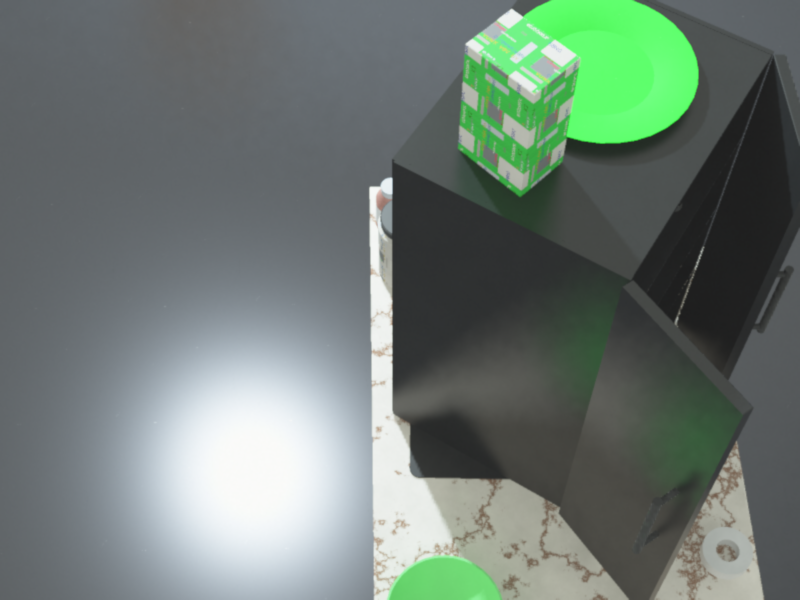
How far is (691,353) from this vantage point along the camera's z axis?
127.0 centimetres

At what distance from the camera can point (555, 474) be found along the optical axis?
5.737ft

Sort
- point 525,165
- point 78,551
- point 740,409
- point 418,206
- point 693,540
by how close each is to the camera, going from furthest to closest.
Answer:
point 78,551 > point 693,540 > point 418,206 > point 525,165 > point 740,409

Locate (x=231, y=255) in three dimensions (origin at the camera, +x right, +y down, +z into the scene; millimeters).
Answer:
(-388, -102, 3003)

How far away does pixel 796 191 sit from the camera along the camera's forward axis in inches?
56.07

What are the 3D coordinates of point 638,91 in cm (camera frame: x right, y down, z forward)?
(26.3, -23.0, 143.9)

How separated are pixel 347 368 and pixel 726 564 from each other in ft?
4.064

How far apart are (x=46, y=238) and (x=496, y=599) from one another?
5.585 ft

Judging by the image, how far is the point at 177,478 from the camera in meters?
2.710

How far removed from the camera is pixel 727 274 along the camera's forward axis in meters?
1.699

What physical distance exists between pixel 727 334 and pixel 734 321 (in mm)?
38

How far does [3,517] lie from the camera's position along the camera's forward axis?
104.84 inches

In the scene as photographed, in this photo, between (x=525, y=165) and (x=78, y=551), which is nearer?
(x=525, y=165)

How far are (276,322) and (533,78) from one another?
5.701ft

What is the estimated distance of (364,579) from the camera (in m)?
2.599

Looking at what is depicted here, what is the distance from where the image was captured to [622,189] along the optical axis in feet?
4.506

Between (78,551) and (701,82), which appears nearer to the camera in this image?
(701,82)
